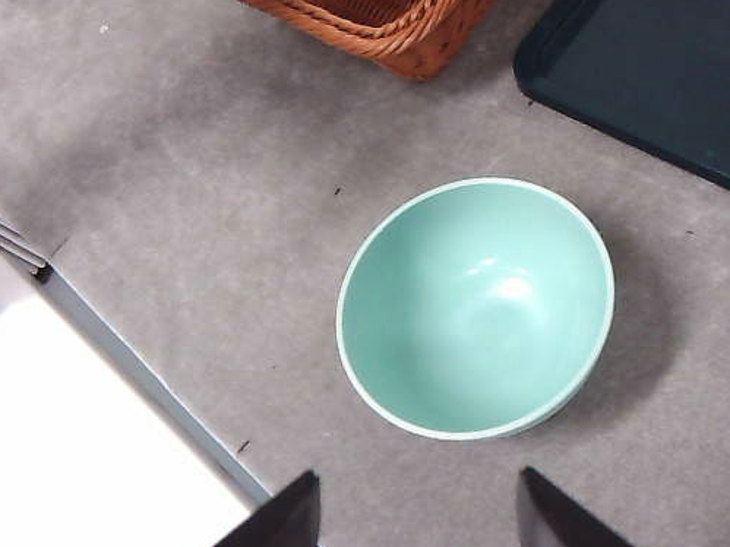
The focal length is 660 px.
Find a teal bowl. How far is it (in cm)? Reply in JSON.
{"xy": [473, 319], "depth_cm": 33.3}
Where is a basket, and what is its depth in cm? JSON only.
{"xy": [411, 34], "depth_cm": 33.9}
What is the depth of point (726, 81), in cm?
33.2
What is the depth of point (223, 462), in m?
0.35
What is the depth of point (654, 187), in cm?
32.8
